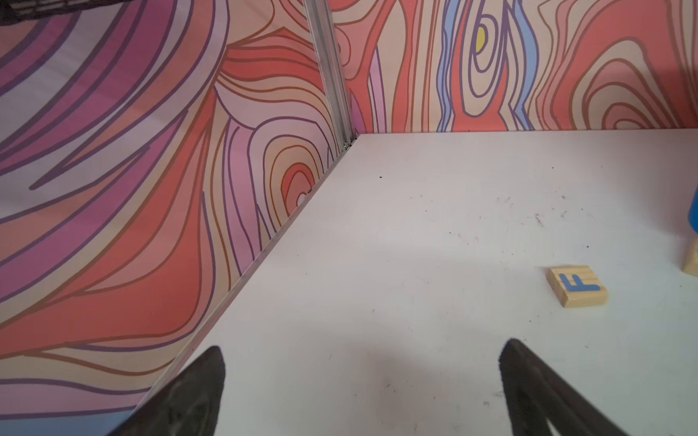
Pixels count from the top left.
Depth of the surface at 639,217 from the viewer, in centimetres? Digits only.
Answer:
27
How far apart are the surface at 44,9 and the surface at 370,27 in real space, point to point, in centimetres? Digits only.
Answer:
41
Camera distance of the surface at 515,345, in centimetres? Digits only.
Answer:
8
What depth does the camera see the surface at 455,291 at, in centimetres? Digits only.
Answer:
25
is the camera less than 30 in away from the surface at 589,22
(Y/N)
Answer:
Y.
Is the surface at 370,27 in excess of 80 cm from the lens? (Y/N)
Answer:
N.
